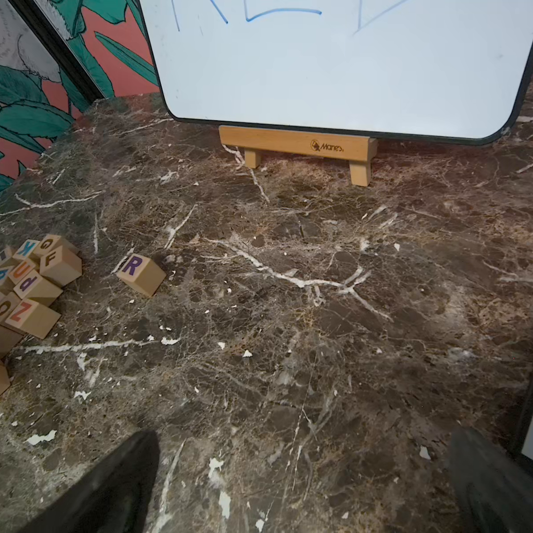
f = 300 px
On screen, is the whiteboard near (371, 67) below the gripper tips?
No.
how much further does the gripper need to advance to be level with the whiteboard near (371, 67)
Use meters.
0.258 meters in the pointing direction.
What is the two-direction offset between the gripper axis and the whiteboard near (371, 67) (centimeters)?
It's 6.4 centimeters to the right and 12.3 centimeters up in the gripper's frame.
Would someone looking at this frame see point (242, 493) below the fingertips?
Yes.
